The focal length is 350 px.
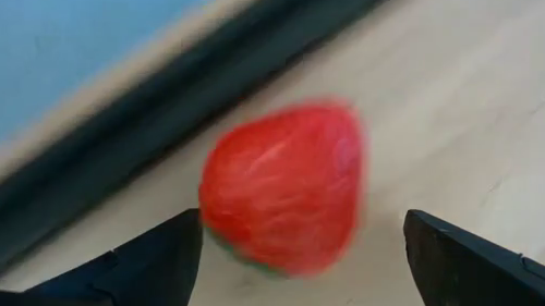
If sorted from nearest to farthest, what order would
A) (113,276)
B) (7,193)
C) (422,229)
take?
(113,276) → (422,229) → (7,193)

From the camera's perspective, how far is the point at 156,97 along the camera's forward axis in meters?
0.121

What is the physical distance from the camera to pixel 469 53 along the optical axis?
0.135 metres

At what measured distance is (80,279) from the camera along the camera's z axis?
6.2cm

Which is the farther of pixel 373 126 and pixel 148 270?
pixel 373 126

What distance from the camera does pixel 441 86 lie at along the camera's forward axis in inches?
5.21

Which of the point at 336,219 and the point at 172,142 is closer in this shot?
the point at 336,219

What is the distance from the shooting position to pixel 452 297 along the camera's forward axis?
0.079 metres

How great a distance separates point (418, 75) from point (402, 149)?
2.9cm

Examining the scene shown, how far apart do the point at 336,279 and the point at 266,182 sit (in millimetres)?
50

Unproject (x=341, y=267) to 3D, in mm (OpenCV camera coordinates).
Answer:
(24, 40, 122)

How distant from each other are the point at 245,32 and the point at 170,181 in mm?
58

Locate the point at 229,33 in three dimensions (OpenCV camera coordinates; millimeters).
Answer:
(-15, -42, 124)

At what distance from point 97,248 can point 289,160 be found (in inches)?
2.99

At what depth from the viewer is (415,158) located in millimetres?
128

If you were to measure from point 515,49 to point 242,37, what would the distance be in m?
0.104

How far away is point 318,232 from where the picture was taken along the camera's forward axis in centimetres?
9.9

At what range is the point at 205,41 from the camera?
0.404ft

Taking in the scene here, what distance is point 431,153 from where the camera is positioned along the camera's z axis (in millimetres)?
129

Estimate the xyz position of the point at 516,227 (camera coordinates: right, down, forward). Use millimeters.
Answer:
(88, 27, 126)

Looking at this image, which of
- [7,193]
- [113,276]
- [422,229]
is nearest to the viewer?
[113,276]

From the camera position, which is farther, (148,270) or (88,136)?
(88,136)

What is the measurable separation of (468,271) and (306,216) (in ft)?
0.133
